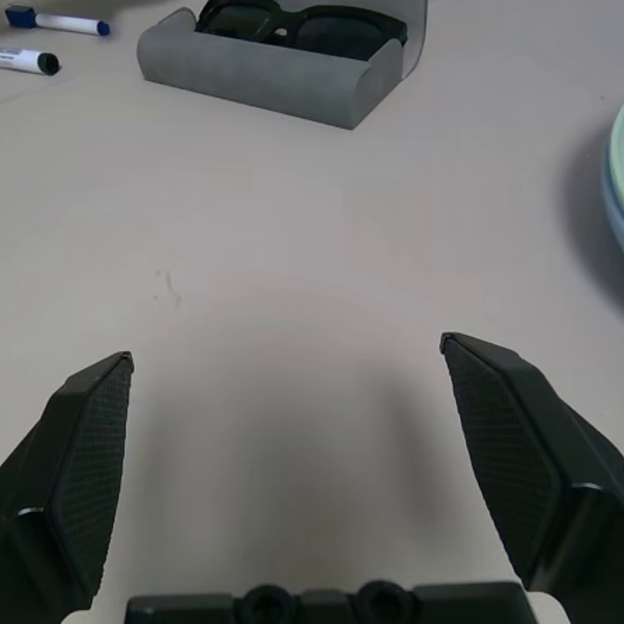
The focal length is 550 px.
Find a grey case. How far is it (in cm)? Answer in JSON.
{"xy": [329, 90], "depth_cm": 28.6}
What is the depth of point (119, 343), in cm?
22.6
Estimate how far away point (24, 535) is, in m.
0.08
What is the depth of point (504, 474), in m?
0.10
